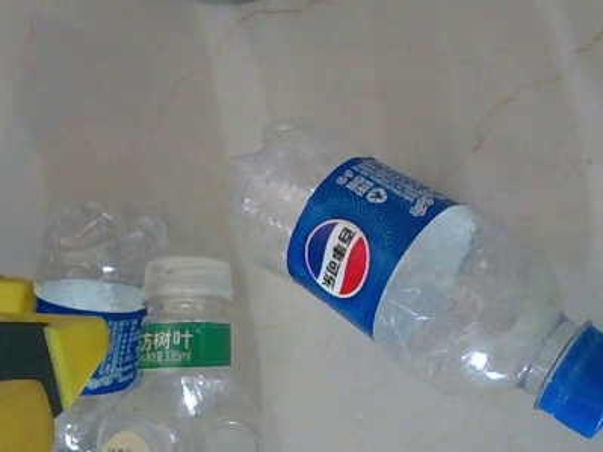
Scanning the photo from its left edge to its right, does the centre come before or after the blue-capped Pepsi bottle at x=423, y=292?
1: before
2: after
Answer: 1
Suppose a robot must pull the blue-capped Pepsi bottle at x=423, y=292, not push it, so it ends up further off-centre in the image. Which side of the blue-capped Pepsi bottle at x=423, y=292 should the gripper hold, right or left?
1: right
2: left
Answer: 1
